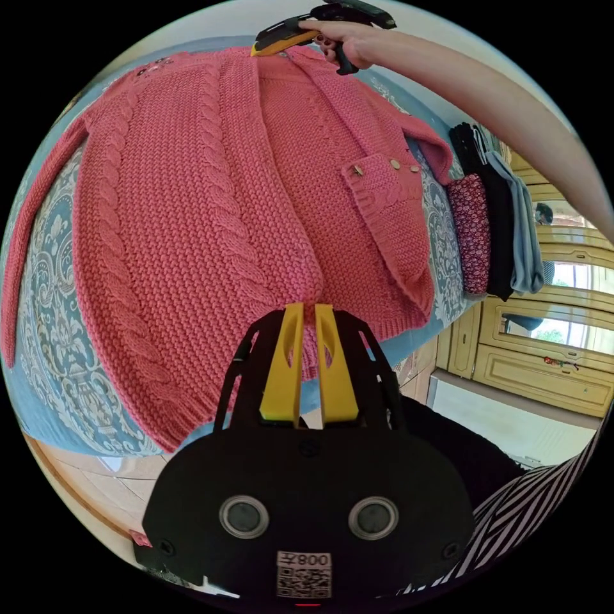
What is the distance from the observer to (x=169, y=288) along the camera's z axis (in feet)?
0.457

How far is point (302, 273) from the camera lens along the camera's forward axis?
0.184 meters

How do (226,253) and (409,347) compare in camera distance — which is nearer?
(226,253)

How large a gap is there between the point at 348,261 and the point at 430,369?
191.3 cm

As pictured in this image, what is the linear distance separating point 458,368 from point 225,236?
211.5cm

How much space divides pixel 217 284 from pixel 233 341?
0.059 m

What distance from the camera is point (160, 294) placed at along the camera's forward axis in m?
0.135

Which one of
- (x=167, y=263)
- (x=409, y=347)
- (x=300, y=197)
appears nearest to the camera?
(x=167, y=263)

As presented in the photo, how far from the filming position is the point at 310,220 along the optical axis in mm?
196

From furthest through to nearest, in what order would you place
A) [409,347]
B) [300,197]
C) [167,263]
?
[409,347], [300,197], [167,263]

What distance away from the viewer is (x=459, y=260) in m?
0.437

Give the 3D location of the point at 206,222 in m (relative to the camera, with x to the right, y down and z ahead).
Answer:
(-0.103, -0.090, 0.148)

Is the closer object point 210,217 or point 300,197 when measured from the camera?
point 210,217

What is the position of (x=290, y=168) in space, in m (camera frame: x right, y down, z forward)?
(-0.024, -0.178, 0.179)

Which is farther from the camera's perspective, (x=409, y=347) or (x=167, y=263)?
(x=409, y=347)

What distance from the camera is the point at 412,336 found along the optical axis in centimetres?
33.5

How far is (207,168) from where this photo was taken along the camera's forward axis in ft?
0.440

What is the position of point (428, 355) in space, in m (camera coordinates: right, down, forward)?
(1.135, 0.410, 1.471)

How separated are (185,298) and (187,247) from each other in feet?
0.163

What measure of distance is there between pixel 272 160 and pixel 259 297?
16.5 centimetres

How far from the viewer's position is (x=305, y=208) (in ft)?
0.631

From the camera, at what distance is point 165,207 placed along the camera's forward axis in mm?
126

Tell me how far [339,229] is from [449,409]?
2276mm
